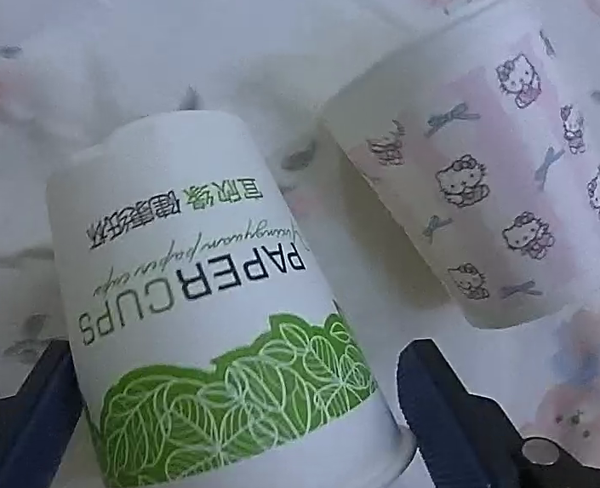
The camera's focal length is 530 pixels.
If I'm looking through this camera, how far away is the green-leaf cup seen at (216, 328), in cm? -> roughly 8.8 cm
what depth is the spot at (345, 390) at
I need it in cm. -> roughly 9.2 cm
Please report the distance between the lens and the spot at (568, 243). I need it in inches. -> roughly 4.3 in
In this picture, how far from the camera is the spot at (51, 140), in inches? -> roughly 5.6 in
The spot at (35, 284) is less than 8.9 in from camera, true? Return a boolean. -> true
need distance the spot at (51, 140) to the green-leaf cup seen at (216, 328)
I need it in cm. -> roughly 9.2 cm
